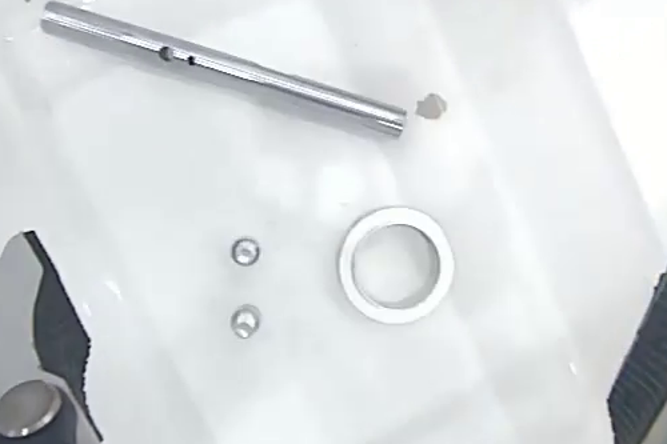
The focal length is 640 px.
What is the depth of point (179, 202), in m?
0.272
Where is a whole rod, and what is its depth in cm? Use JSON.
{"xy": [220, 71], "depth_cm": 27.2}
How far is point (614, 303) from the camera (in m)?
0.301
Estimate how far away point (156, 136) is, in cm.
27.0
